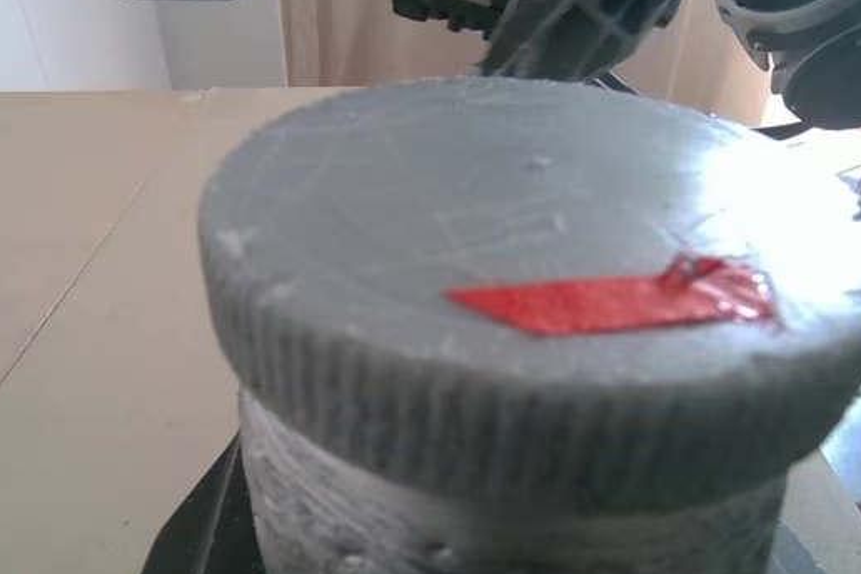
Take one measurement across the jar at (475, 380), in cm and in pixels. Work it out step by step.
True size ≈ 5.1 cm
Endpoints: (225, 355), (841, 417)
Size in the image = sqrt((841 - 225)^2 + (417 - 355)^2) = 619 px
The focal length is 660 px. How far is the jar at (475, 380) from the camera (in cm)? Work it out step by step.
Distance from the camera = focal length * true size / size in the image = 660 * 5.1 / 619 = 5.4 cm
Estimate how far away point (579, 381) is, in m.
0.047
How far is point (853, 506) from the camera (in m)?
0.240
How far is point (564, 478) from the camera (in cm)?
5.1
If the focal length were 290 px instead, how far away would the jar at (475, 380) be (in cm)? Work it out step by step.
Distance from the camera = focal length * true size / size in the image = 290 * 5.1 / 619 = 2.4 cm
